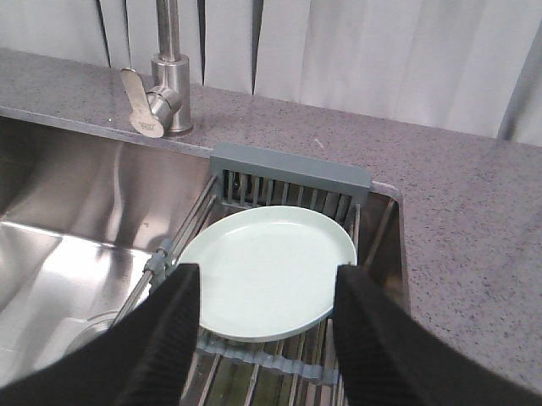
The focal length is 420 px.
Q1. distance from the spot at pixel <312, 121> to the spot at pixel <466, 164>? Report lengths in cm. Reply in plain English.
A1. Straight-line distance, the spot at pixel <312, 121> to the spot at pixel <466, 164>: 21.3 cm.

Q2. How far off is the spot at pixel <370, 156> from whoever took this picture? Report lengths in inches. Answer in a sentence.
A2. From where the picture was taken, the spot at pixel <370, 156> is about 21.4 in away.

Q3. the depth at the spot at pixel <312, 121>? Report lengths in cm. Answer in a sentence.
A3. In camera coordinates, the spot at pixel <312, 121> has a depth of 60.8 cm.

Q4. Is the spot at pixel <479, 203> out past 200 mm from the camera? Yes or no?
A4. Yes.

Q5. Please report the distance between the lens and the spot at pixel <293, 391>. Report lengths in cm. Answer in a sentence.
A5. From where the picture was taken, the spot at pixel <293, 391> is about 35.8 cm away.

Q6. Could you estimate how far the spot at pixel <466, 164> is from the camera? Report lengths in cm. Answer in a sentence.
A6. The camera is separated from the spot at pixel <466, 164> by 54.8 cm.

